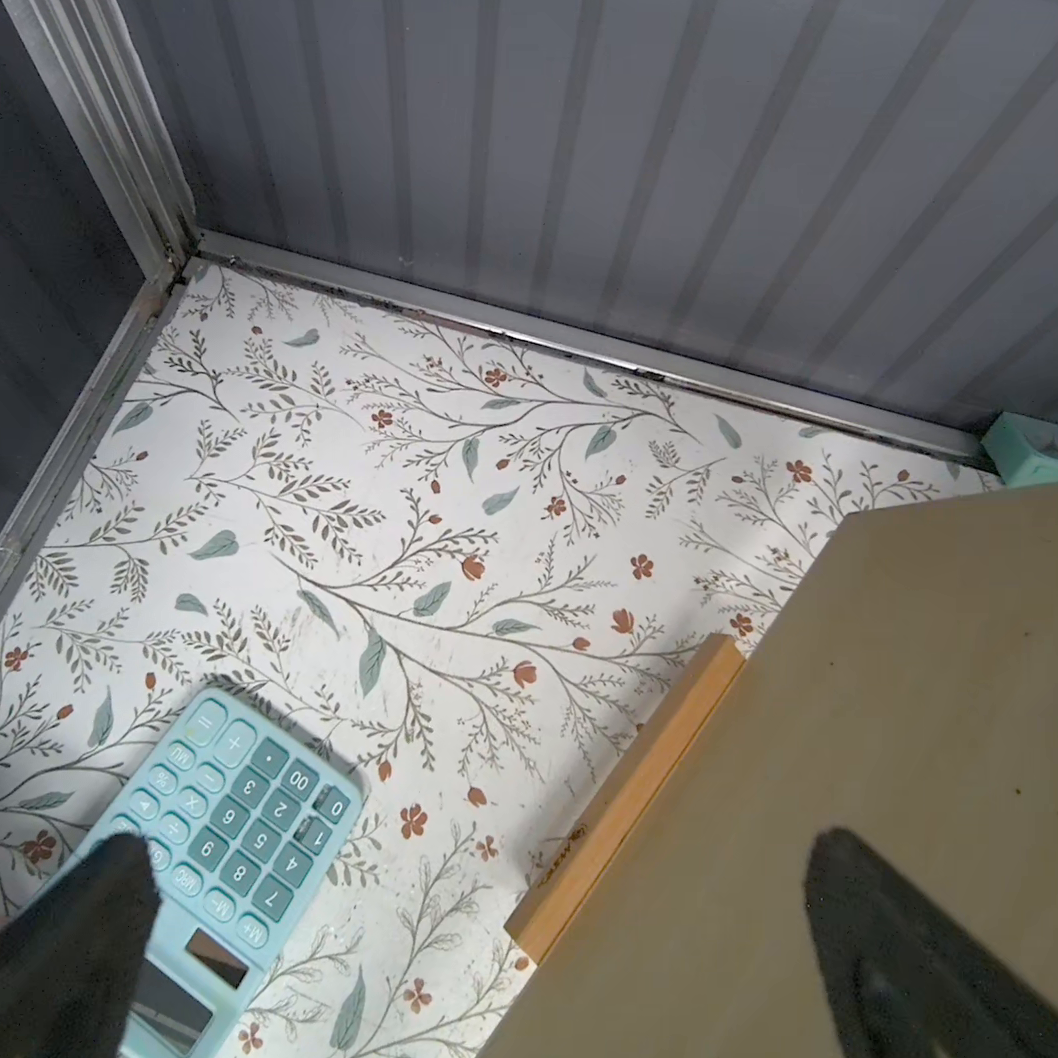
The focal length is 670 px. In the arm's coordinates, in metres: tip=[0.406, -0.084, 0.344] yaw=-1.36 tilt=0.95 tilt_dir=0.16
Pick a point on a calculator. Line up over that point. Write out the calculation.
Calculator: at (240, 811)
Going straight down, the gripper lands at: (438, 860)
Error right in the image ~ -0.110 m
Error up in the image ~ 0.024 m
Image right, in the arm's axes = (cos(yaw), sin(yaw)) = (cos(-1.36), sin(-1.36)) = (0.209, -0.978)
Image up, in the arm's axes = (-sin(yaw), cos(yaw)) = (0.978, 0.209)
Move = error right * image right + error up * image up = -0.110 * (0.209, -0.978) + 0.024 * (0.978, 0.209) = (0.000, 0.113) m
Goal = tip + move = (0.406, -0.084) + (0.000, 0.113) = (0.406, 0.029) m
Distance to move = sqrt(0.000**2 + 0.113**2) = 0.113 m
Already lined up (within 0.02 m)? 0.113 >= 0.02, so no
